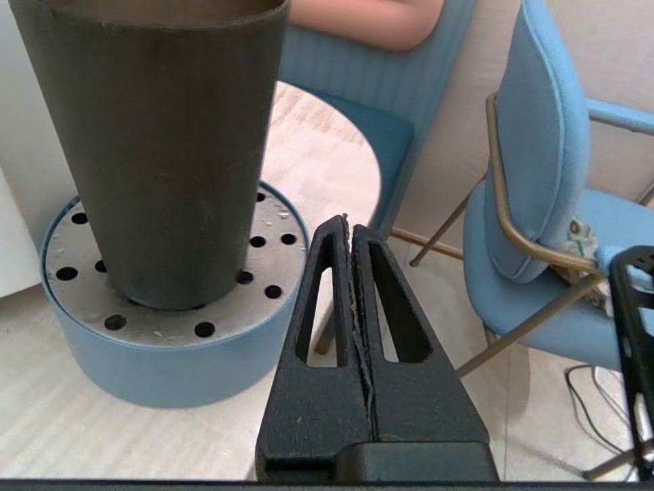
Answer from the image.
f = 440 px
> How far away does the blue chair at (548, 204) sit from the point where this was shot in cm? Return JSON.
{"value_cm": 58.0}
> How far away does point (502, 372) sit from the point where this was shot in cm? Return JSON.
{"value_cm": 113.4}
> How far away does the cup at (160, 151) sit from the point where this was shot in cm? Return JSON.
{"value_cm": 12.6}
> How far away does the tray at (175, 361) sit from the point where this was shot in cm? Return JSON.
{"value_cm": 18.0}
